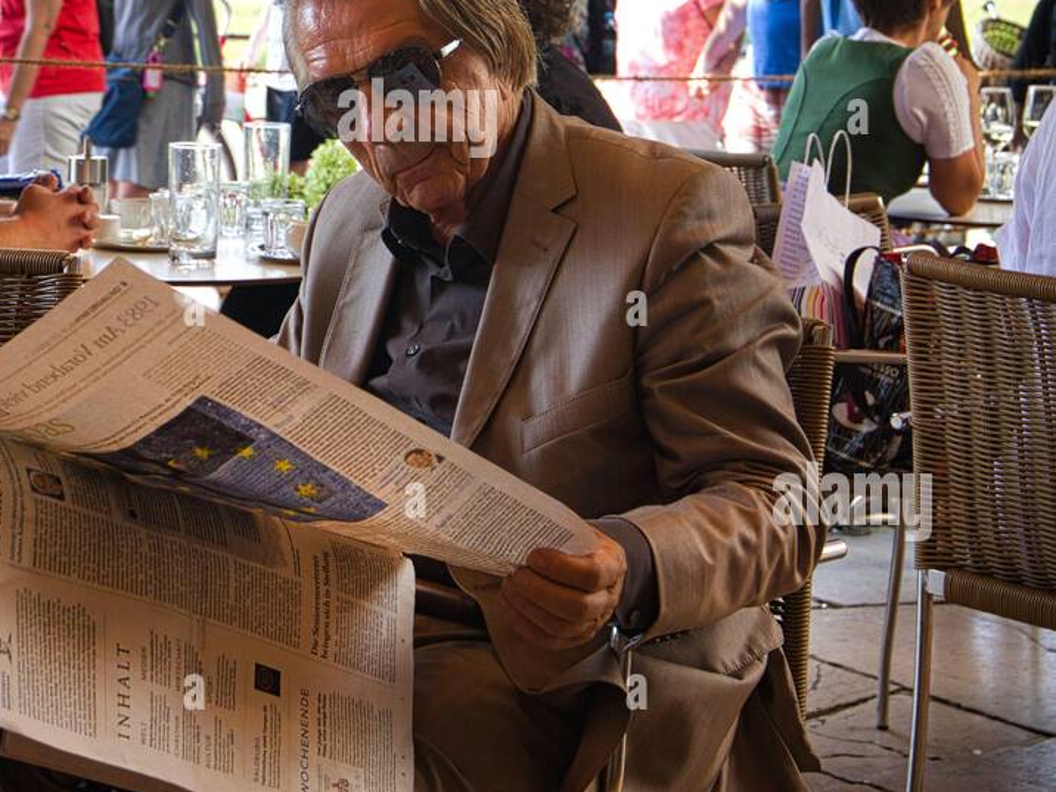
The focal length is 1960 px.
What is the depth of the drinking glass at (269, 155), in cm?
411.3
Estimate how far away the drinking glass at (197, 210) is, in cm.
387.7
